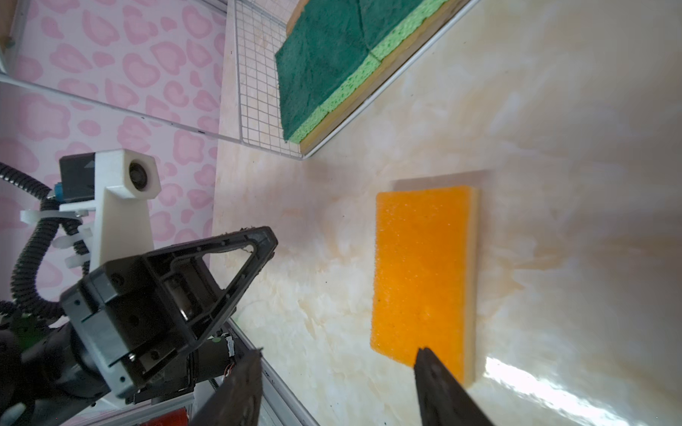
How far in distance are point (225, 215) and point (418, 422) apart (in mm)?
520

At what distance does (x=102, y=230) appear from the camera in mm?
158

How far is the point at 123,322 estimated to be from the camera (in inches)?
5.42

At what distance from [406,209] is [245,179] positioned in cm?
38.7

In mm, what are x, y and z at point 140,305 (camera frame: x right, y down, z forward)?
(-121, 52, 149)

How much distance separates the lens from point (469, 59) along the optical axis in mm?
174

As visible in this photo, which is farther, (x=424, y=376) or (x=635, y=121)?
(x=635, y=121)

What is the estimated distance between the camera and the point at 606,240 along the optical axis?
119 mm

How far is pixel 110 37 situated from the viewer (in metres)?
0.579

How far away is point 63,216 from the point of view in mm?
170

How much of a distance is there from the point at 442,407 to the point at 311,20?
31.4 cm

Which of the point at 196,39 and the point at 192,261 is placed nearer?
the point at 192,261

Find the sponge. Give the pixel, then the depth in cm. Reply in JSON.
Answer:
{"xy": [420, 266], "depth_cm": 17.4}

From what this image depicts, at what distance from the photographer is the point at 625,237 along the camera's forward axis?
115 mm

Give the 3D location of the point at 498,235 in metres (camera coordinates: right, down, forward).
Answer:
(0.095, 0.013, 0.155)

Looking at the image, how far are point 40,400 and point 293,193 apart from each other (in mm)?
264

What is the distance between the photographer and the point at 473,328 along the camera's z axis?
15.8 centimetres

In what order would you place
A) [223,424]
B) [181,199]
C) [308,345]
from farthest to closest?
1. [181,199]
2. [308,345]
3. [223,424]
